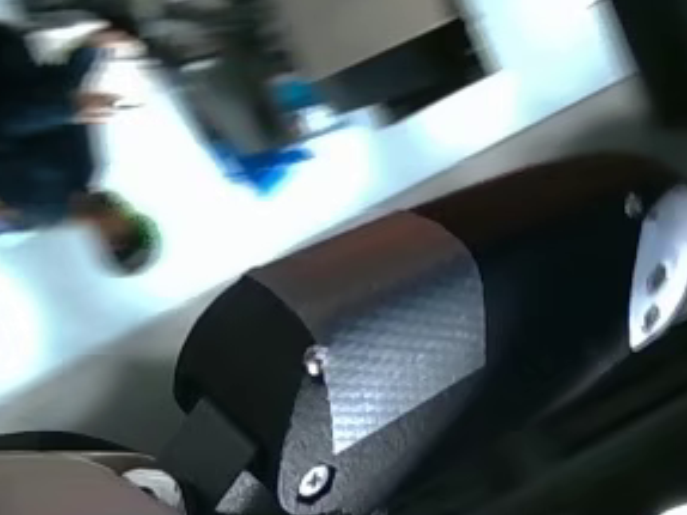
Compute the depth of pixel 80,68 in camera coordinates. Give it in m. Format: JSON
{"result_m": 2.77}

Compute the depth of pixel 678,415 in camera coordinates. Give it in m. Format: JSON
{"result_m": 4.64}

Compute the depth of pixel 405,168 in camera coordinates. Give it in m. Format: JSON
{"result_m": 6.01}

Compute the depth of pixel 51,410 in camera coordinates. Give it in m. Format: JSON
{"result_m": 6.04}

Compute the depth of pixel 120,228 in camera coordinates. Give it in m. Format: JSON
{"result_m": 2.73}

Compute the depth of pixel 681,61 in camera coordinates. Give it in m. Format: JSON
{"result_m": 5.12}

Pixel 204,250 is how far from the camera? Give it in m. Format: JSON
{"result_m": 5.95}

